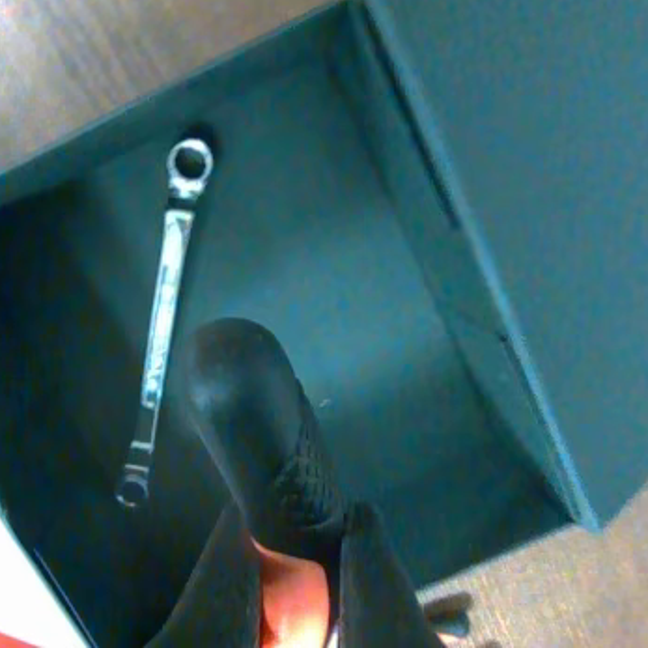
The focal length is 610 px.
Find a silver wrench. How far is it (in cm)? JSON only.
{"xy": [189, 159], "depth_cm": 25.7}
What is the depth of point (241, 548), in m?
0.075
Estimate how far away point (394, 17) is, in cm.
17.8
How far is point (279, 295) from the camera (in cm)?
27.4
